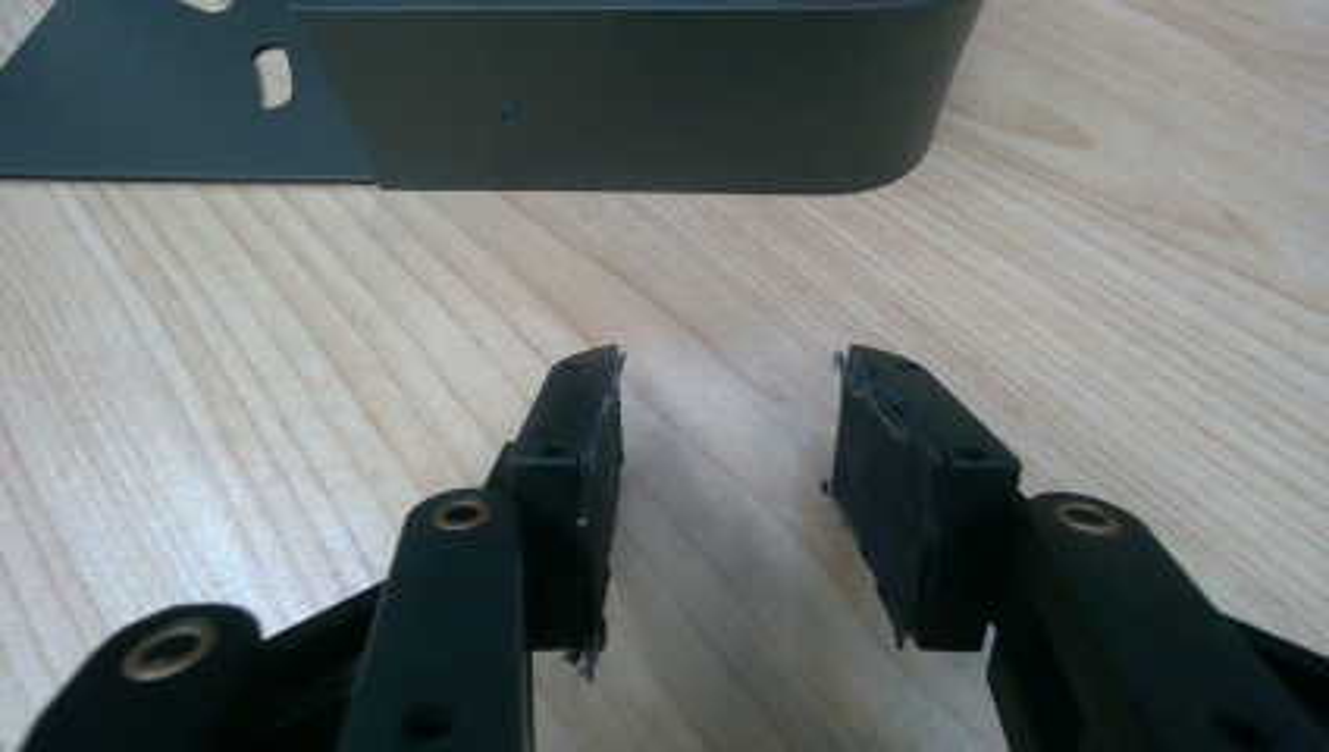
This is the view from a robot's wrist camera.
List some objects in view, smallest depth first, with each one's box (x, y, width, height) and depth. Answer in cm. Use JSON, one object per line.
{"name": "black metal bracket", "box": [827, 348, 502, 404], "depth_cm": 6.0}
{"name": "black metal bracket", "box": [25, 348, 599, 404], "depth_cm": 7.0}
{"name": "black metal bracket", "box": [0, 0, 981, 194], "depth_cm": 12.3}

